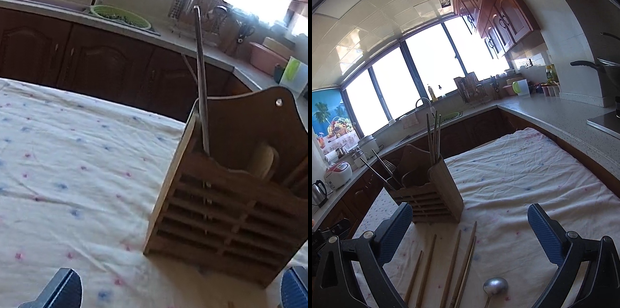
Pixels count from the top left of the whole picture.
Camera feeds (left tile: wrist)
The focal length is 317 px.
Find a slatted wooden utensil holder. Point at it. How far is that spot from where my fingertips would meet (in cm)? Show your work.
Where the fingertips would meet: pixel (177, 270), depth ≈ 13.1 cm
Slatted wooden utensil holder: pixel (234, 205), depth ≈ 26.6 cm
Forward = object depth - fingertip depth = 26.6 - 13.1 = 13.5 cm
Right of the fingertips ≈ 4.8 cm
Down from the fingertips ≈ -2.0 cm
Distance = √(forward² + right² + down²) = √(13.5² + 4.8² + (-2.0)²) = 14.5 cm
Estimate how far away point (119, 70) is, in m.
1.245
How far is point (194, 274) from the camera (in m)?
0.300
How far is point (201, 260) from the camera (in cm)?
30.3
